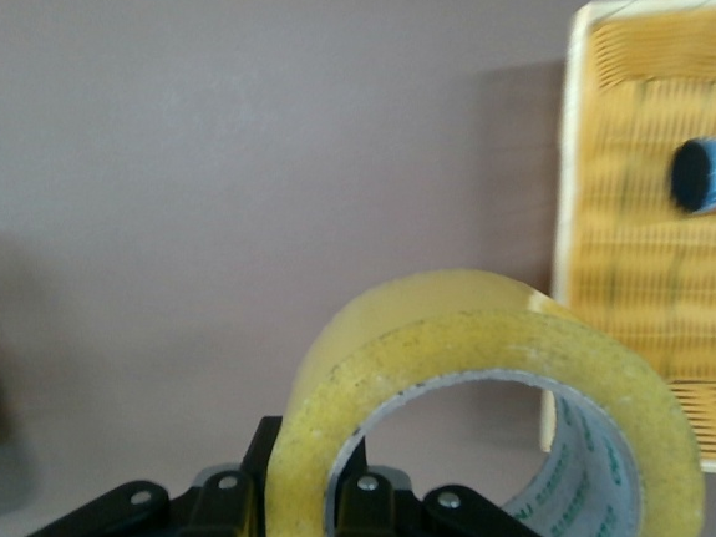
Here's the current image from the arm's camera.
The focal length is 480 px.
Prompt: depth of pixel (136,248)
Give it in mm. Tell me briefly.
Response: Pixel (136,248) appears at a camera distance of 385 millimeters.

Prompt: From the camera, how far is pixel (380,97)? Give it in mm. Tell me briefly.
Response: Seen from the camera, pixel (380,97) lies at a depth of 355 millimeters.

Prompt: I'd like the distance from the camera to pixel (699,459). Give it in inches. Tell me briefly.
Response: Measured from the camera, pixel (699,459) is 4.8 inches away.

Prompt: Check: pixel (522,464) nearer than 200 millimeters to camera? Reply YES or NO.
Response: NO

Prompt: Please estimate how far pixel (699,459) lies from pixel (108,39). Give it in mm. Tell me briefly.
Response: Between pixel (699,459) and pixel (108,39), the distance is 429 millimeters.

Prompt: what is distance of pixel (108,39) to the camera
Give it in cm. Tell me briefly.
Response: Pixel (108,39) is at a depth of 36.2 centimeters.

